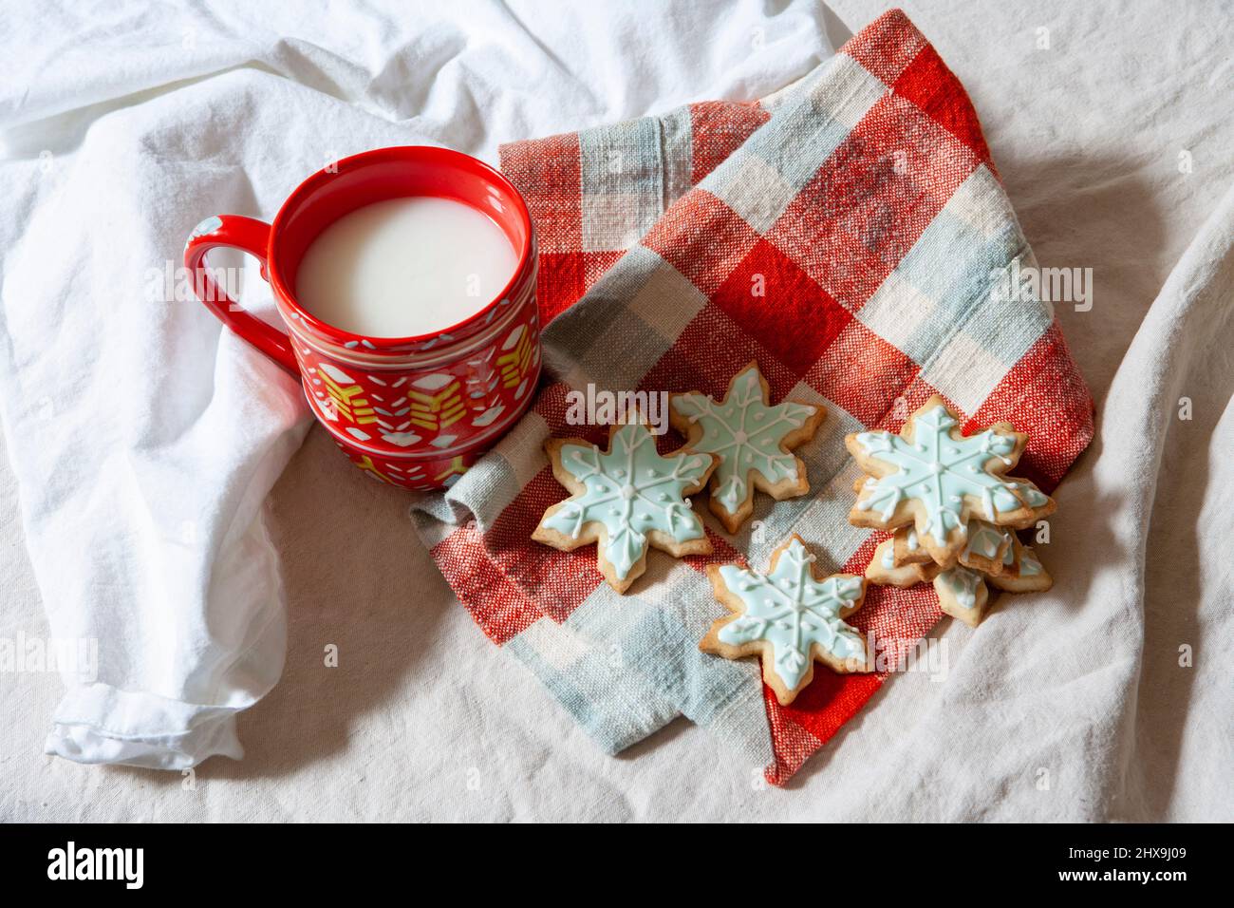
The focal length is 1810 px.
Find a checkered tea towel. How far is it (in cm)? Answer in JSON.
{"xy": [825, 320], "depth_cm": 72.1}
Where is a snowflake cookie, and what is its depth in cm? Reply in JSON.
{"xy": [942, 480], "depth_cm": 65.7}
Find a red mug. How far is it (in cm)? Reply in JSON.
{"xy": [391, 376], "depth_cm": 63.2}
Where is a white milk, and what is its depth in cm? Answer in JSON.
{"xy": [403, 266], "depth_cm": 65.3}
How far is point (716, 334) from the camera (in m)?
0.72
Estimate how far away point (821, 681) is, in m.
0.66
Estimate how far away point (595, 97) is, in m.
0.81
